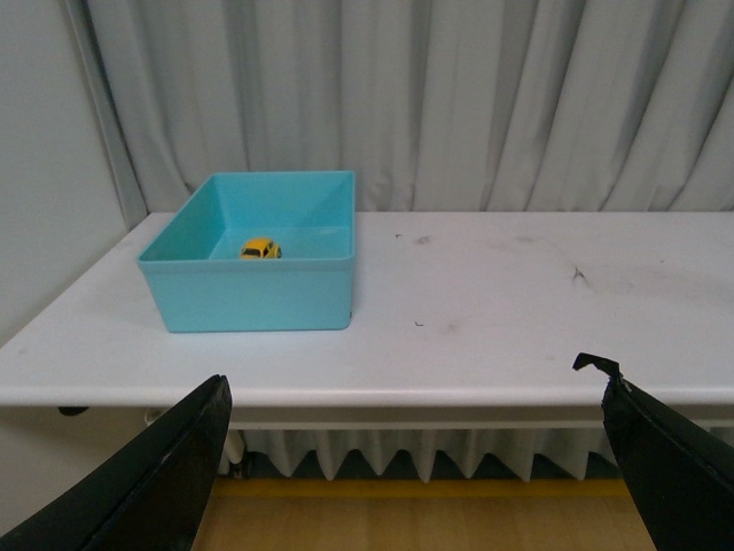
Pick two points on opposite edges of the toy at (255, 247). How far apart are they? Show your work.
True size ≈ 5.3 cm
Endpoints: (240, 248), (278, 246)
Size in pixels = sqrt((278 - 240)^2 + (248 - 246)^2) = 38 px
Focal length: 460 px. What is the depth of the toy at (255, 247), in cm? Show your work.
Depth = focal length * true size / size in pixels = 460 * 5.3 / 38 = 64.2 cm
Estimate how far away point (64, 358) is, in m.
0.49
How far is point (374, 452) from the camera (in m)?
0.95
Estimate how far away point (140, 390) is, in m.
0.46
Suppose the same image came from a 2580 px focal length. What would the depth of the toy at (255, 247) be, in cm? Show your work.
Depth = focal length * true size / size in pixels = 2580 * 5.3 / 38 = 359.8 cm
